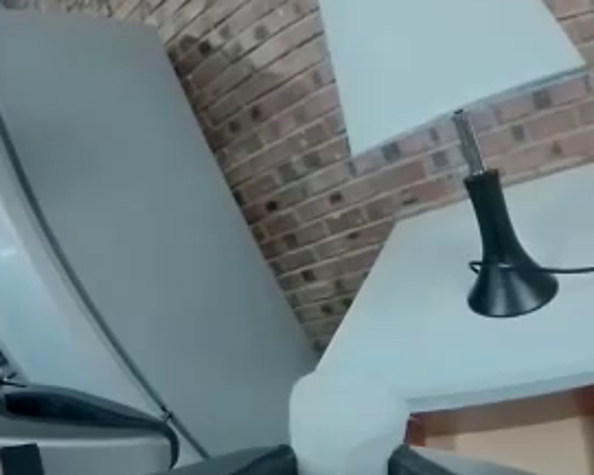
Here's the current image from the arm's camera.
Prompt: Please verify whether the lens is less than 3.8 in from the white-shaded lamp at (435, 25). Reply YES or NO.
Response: NO

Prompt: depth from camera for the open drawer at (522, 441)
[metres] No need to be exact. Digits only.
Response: 0.33

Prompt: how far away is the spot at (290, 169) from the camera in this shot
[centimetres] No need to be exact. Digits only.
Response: 89

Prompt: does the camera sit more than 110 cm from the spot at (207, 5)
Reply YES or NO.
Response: NO

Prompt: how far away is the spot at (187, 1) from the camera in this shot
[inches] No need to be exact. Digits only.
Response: 33

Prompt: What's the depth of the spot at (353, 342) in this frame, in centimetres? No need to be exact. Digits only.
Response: 38

